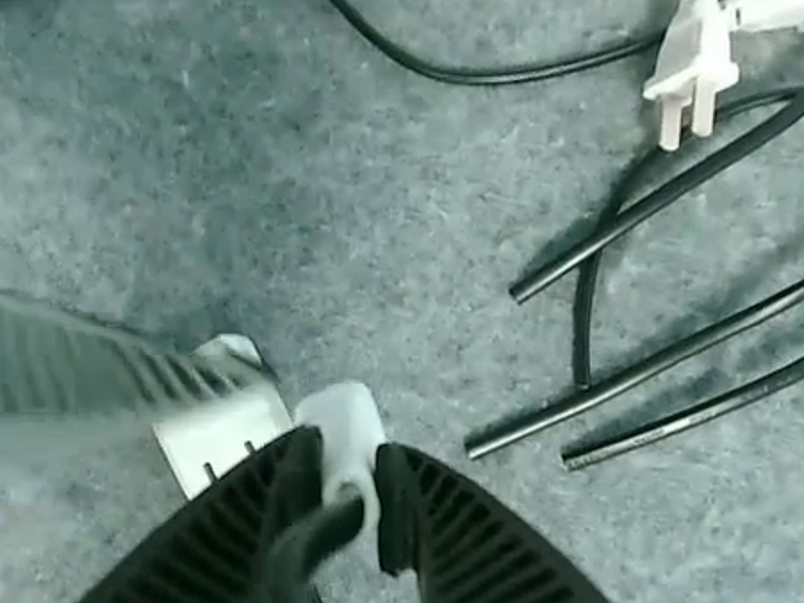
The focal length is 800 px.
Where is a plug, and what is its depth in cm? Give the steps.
Position in the image: (696, 70)
Endpoints: (664, 41), (736, 66)
Span in the image = √((736 − 664)² + (66 − 41)²) = 76 px
Actual span ≈ 2.0 cm
Distance = focal length × actual span ÷ span in the image = 800 × 2.0 ÷ 76 = 21.1 cm
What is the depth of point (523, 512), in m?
0.221
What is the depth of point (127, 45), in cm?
23.2
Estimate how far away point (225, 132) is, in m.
0.229
